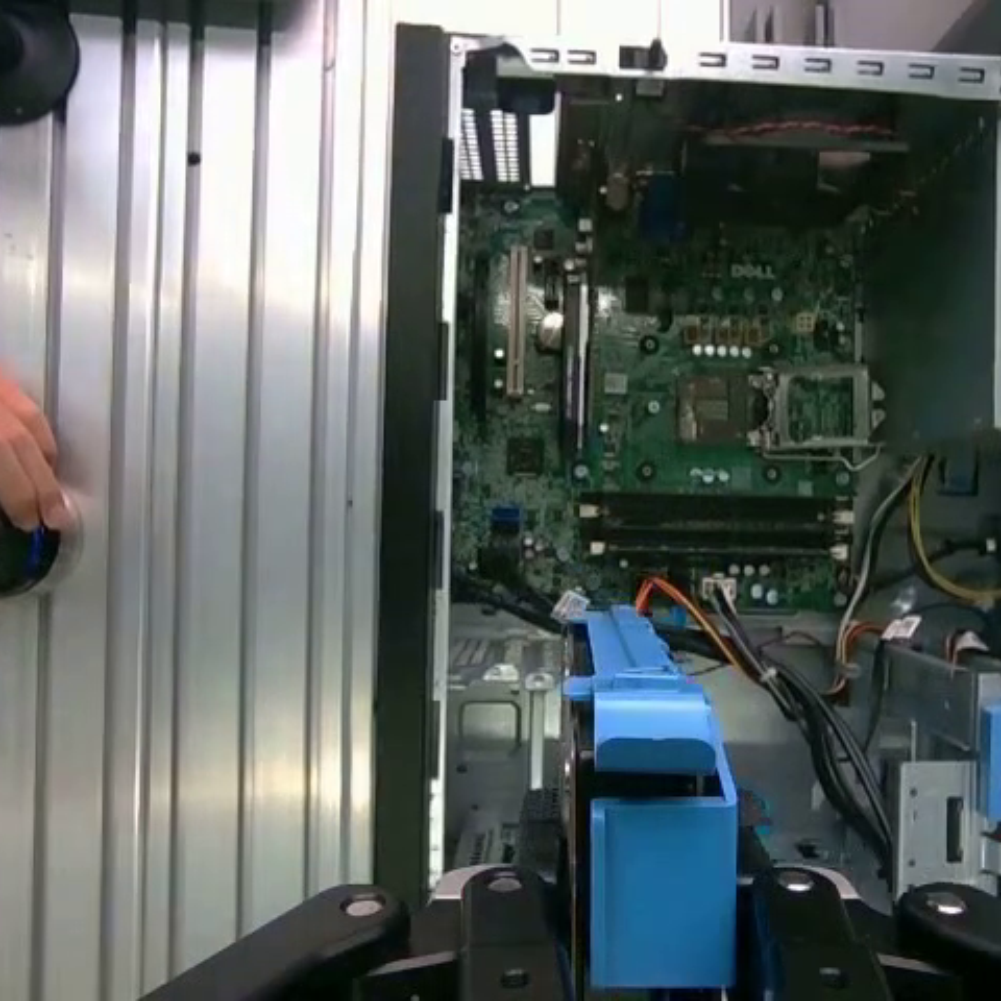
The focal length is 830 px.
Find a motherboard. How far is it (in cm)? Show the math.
Pixel: (666, 405)
Endpoints: (650, 572), (672, 235)
Size in the image = √((672 - 650)² + (572 - 235)²) = 338 px
True size ≈ 20.1 cm
Depth = focal length · true size / size in the image = 830 · 20.1 / 338 = 49.4 cm
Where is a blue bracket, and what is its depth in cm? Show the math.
Pixel: (662, 849)
Endpoints: (590, 804), (735, 791)
Size in the image = √((735 - 590)² + (804 - 791)²) = 146 px
True size ≈ 2.2 cm
Depth = focal length · true size / size in the image = 830 · 2.2 / 146 = 12.5 cm
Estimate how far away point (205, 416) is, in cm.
49.7
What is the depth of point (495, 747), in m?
0.497
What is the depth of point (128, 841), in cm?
48.8
